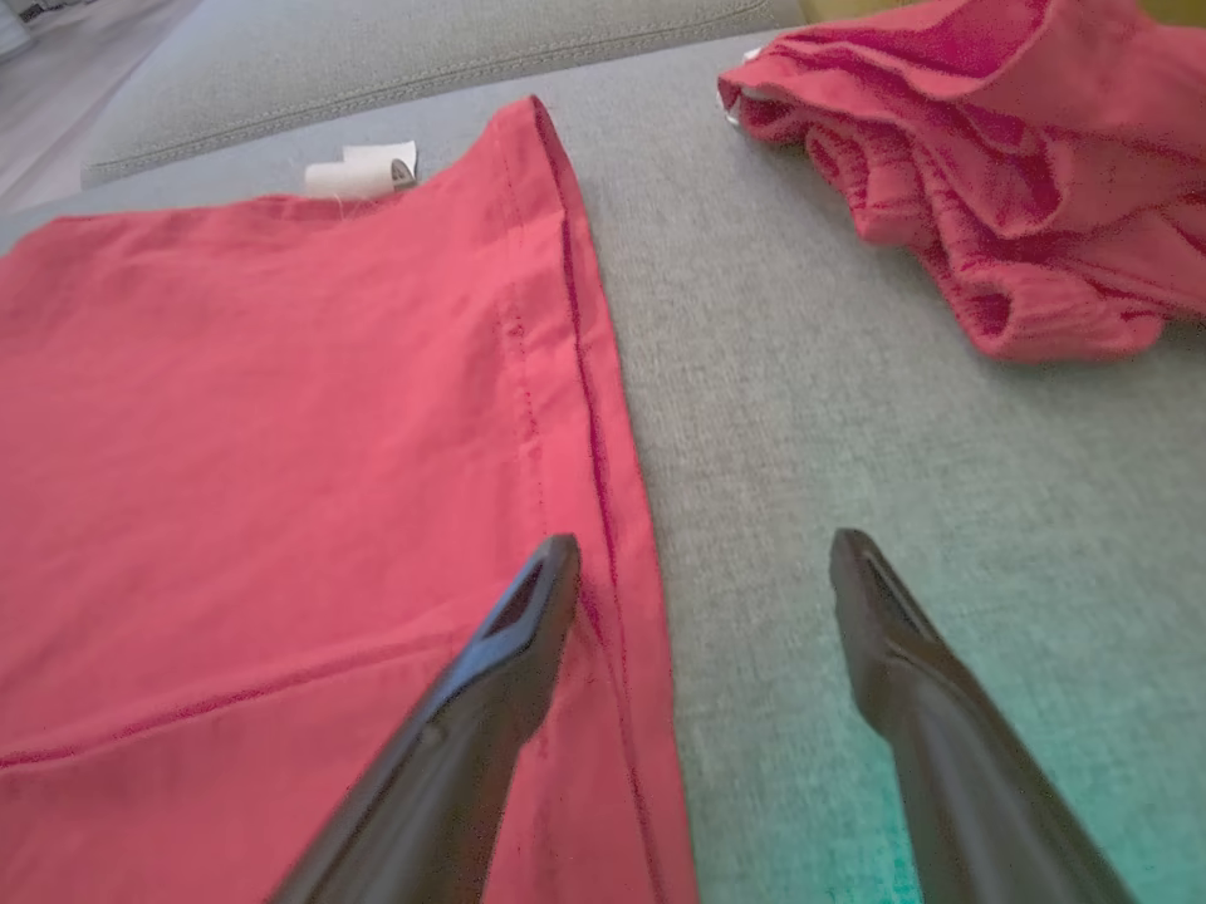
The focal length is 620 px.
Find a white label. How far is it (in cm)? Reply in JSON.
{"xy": [361, 170], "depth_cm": 18.3}
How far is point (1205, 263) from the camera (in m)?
0.12
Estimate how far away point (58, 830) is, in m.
0.10
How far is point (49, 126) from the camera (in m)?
1.51
